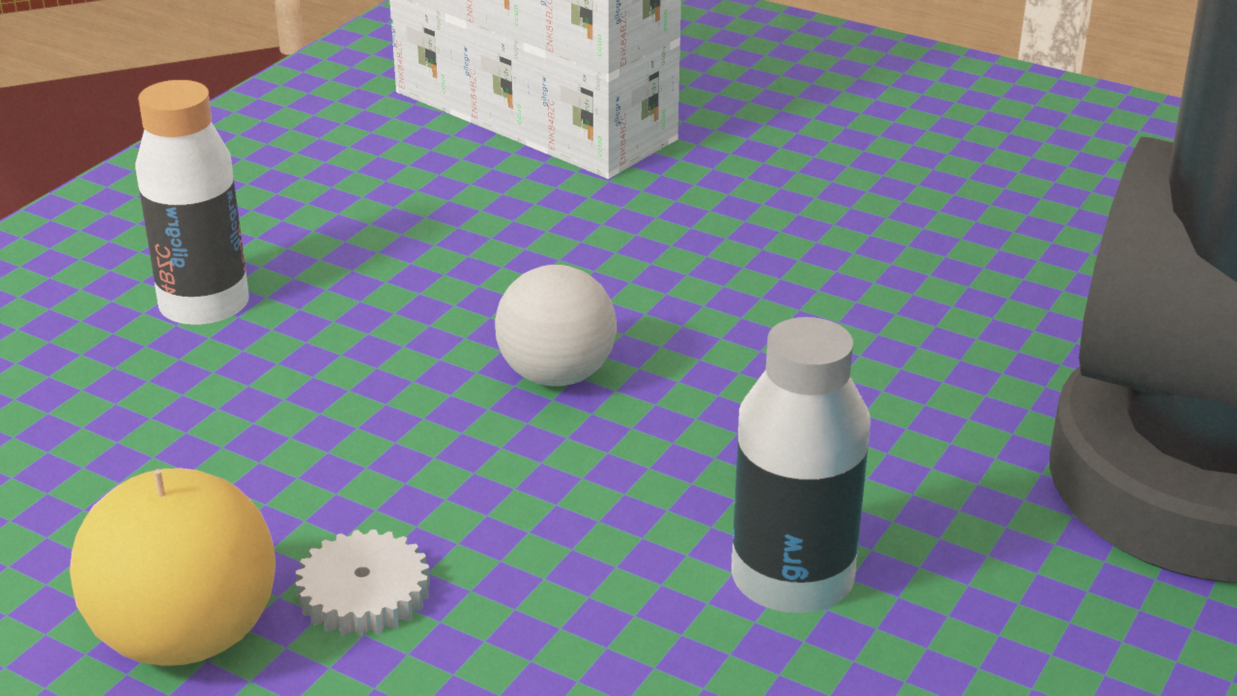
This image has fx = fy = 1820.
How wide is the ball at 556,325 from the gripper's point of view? 2.0 in
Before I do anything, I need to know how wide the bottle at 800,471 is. 1.8 in
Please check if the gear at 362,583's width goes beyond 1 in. yes
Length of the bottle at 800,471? 4.5 in
